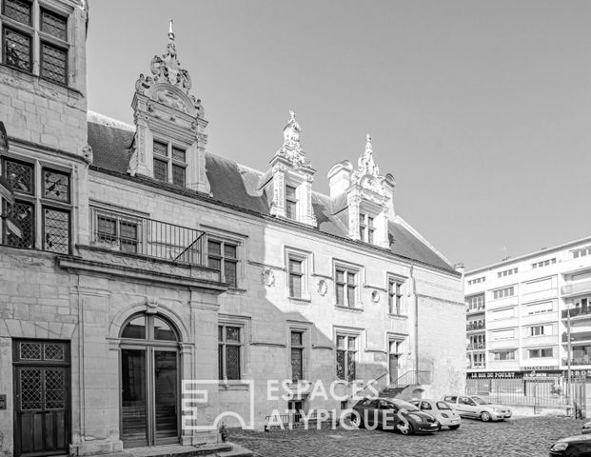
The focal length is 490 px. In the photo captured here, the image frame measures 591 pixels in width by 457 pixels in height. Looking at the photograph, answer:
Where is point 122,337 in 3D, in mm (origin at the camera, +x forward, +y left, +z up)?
(11008, 3915, -2463)

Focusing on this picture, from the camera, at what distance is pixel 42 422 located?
9523 millimetres

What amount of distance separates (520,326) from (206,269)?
54.9 meters

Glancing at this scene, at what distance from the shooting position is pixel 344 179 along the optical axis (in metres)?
27.0

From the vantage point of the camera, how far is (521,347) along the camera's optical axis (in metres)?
56.8

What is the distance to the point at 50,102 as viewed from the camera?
35.3ft

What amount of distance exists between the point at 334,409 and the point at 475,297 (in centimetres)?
5151

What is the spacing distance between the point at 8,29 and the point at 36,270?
5200 mm

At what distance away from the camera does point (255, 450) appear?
13688 mm

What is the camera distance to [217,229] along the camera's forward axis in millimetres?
18203

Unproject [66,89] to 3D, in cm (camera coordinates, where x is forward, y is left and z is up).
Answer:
(1103, 520, 314)

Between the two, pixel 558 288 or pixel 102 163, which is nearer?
pixel 102 163

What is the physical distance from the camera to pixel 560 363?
51.8m

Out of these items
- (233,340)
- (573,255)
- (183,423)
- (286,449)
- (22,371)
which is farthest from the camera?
(573,255)

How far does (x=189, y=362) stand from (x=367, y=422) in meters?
9.80

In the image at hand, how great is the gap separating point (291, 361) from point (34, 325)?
12.1 metres

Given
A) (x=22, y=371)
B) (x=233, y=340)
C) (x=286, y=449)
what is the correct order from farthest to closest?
(x=233, y=340) > (x=286, y=449) > (x=22, y=371)

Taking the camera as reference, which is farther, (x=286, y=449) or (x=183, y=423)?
(x=286, y=449)

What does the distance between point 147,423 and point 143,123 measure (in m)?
10.1

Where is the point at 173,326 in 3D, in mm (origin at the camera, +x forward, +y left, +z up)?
(11883, 2972, -2380)

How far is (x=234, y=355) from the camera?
59.4 feet

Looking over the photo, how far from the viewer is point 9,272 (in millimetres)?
9547

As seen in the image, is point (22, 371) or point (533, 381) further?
point (533, 381)
